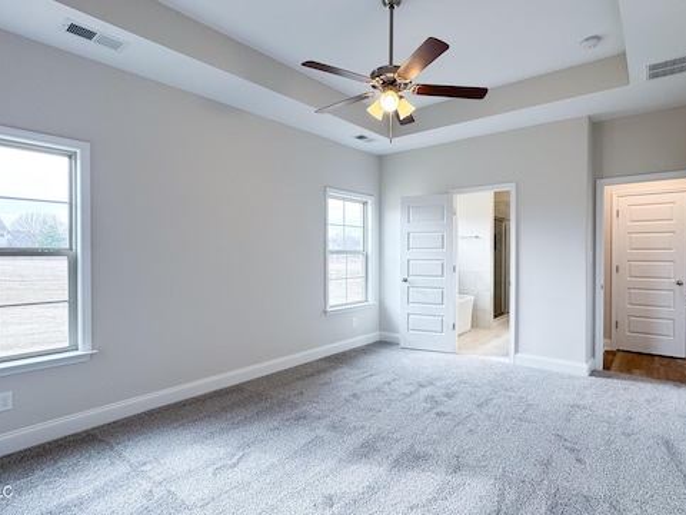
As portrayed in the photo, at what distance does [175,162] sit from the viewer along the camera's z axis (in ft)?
11.7

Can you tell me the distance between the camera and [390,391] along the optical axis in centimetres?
371

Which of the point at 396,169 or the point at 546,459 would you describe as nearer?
the point at 546,459

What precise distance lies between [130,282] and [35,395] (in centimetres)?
96

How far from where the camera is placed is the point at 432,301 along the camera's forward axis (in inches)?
206

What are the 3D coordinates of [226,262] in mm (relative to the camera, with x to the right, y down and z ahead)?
(-1137, 49, 3980)

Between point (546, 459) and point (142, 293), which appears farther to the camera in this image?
point (142, 293)

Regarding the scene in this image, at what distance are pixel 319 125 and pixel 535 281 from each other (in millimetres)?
3024

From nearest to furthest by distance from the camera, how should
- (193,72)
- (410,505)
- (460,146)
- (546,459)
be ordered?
1. (410,505)
2. (546,459)
3. (193,72)
4. (460,146)

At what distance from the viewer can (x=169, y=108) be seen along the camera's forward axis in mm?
3513

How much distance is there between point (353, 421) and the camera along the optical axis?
3.07 meters

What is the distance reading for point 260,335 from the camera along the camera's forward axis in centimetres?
429

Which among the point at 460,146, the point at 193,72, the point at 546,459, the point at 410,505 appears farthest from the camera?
the point at 460,146

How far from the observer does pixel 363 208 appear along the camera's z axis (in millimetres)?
5753

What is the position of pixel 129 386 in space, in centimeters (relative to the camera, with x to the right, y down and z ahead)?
(-171, 104, 329)

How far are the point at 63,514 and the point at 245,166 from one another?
3.05 m

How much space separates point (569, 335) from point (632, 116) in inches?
95.3

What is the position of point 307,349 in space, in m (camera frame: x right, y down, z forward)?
(-0.41, 1.10, 4.78)

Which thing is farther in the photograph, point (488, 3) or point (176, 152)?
point (176, 152)

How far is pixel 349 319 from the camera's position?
5362 mm

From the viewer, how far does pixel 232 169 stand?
13.2 feet

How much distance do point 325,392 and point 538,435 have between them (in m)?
1.82

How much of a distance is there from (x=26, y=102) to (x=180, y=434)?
2.51 m
